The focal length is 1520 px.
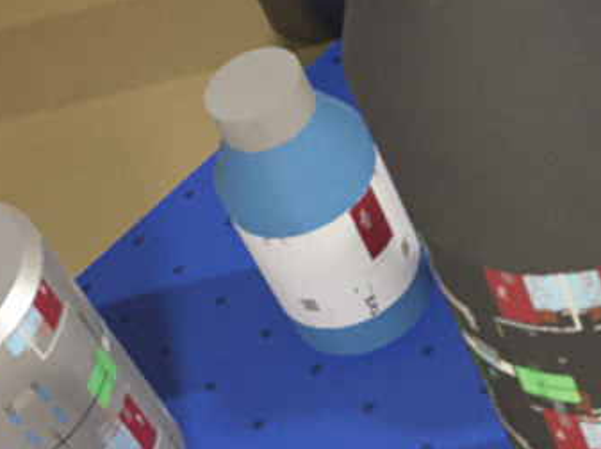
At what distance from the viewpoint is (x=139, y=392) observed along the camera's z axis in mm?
463

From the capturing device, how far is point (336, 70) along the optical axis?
597 millimetres

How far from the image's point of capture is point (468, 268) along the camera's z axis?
305 millimetres

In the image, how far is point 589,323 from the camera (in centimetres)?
30.3

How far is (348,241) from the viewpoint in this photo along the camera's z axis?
463 mm

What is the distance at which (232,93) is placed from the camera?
446mm

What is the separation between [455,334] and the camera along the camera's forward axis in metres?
0.49

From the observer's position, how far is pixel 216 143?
595mm
